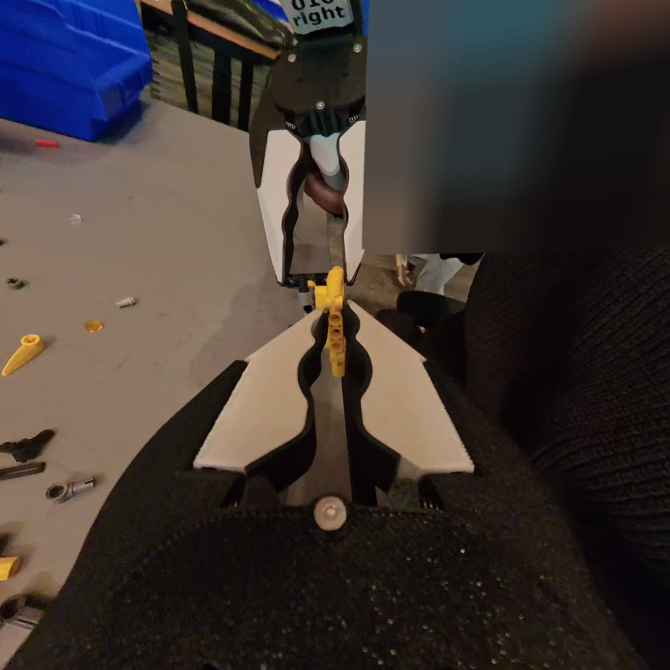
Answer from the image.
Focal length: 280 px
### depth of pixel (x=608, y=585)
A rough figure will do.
Looking through the camera, pixel (x=608, y=585) is about 0.15 m away.

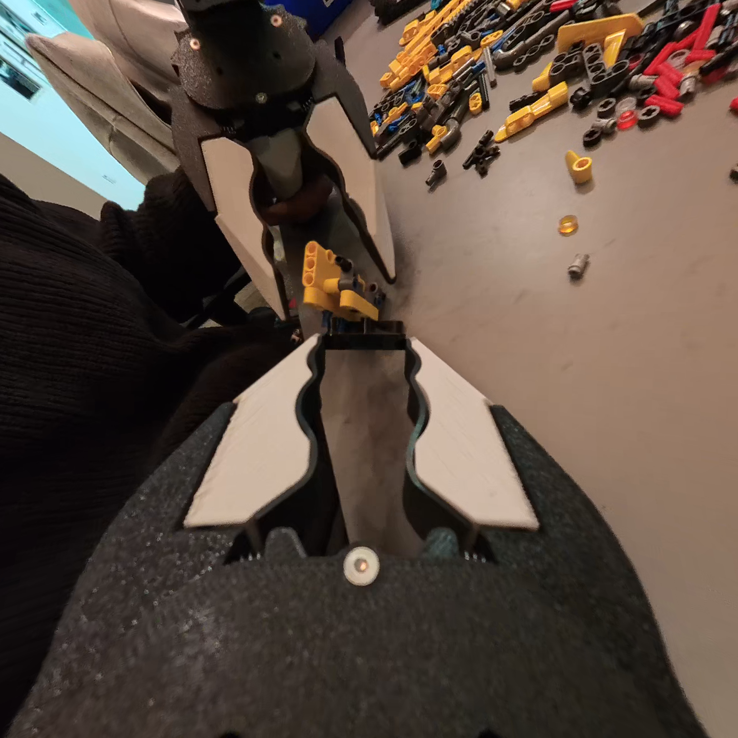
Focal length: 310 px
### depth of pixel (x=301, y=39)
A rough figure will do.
Looking through the camera, pixel (x=301, y=39) is about 0.17 m away.

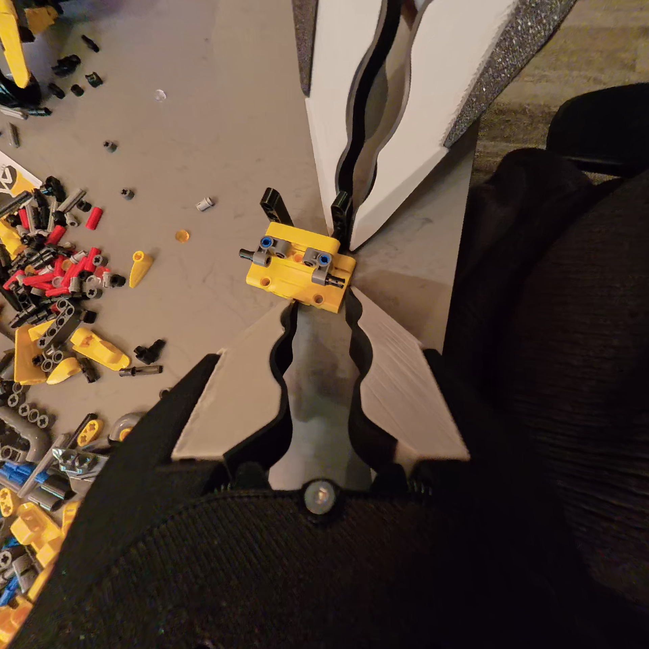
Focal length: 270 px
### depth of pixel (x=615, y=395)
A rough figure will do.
Looking through the camera, pixel (x=615, y=395) is about 0.11 m away.

